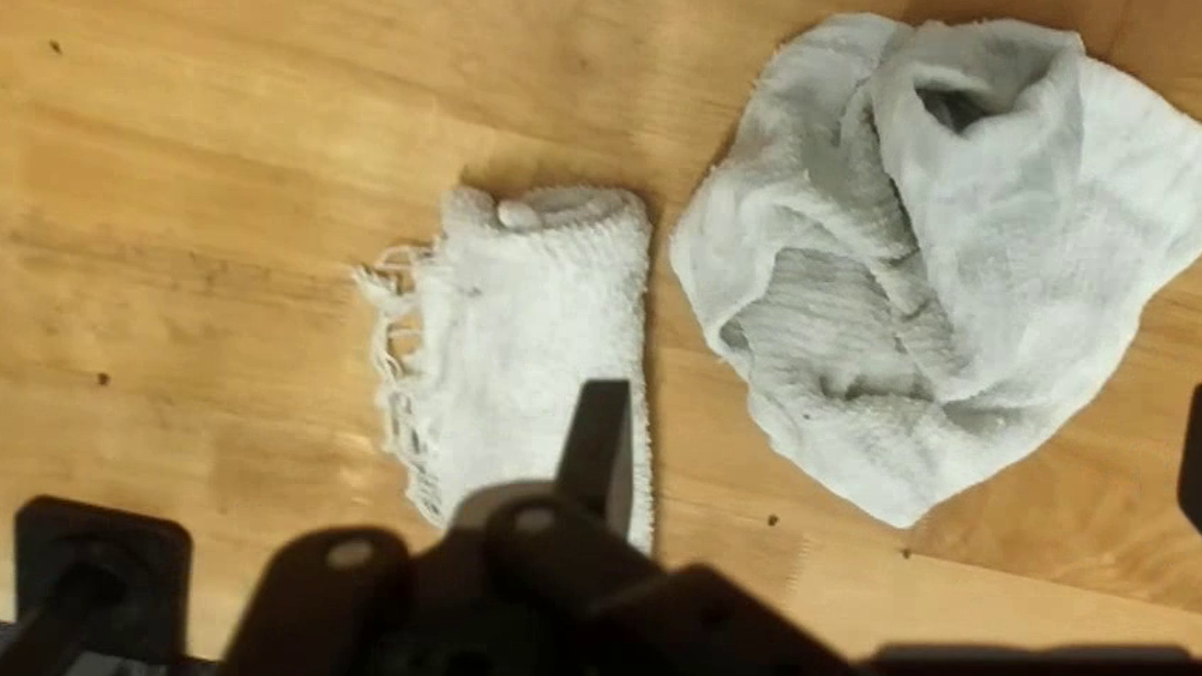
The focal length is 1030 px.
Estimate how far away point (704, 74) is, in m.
0.39
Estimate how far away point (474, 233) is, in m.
0.38
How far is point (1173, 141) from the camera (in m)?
0.38
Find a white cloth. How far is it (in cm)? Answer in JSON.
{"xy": [967, 194], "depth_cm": 31.1}
